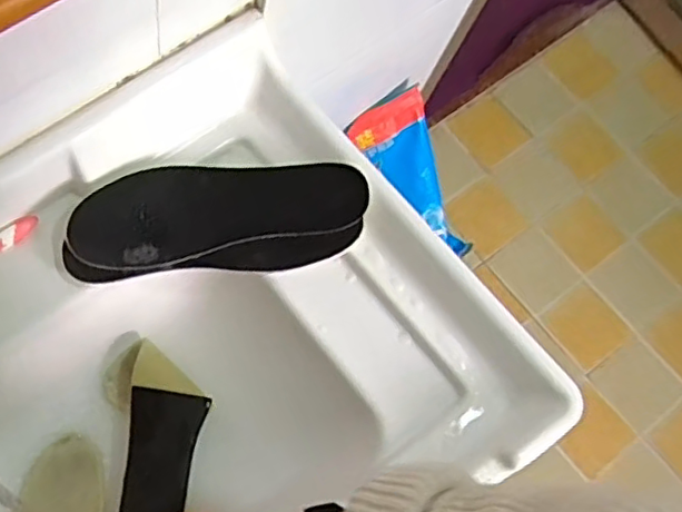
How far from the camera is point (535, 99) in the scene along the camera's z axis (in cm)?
205.0

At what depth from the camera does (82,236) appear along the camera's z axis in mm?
608

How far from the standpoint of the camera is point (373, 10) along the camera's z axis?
1.137 m

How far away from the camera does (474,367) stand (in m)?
0.656

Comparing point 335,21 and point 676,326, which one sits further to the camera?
point 676,326

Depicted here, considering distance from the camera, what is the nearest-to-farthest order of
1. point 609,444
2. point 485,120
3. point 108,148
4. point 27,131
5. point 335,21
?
point 27,131 < point 108,148 < point 335,21 < point 609,444 < point 485,120

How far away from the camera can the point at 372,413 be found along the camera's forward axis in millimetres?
642

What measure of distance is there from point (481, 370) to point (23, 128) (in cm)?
46.2

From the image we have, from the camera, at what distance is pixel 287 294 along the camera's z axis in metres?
0.662

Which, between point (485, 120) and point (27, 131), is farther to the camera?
point (485, 120)

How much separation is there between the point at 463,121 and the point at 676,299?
0.645 m

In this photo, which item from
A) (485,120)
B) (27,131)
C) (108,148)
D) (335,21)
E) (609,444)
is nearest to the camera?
(27,131)

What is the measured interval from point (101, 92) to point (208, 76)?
0.112m

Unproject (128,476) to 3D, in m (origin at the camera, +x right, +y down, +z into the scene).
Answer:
(-0.218, 0.228, 0.666)

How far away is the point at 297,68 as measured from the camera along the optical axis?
1.179m

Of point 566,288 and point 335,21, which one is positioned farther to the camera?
point 566,288

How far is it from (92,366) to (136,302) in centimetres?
8.7

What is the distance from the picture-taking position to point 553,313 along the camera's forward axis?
68.43 inches

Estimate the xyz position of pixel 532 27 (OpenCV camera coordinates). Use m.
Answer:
(0.465, -0.580, 1.894)

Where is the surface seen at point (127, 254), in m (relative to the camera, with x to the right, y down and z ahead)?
(-0.204, -0.002, 0.624)

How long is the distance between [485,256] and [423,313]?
3.521ft

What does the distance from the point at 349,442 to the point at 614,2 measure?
5.588ft

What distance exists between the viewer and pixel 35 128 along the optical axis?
56.2cm
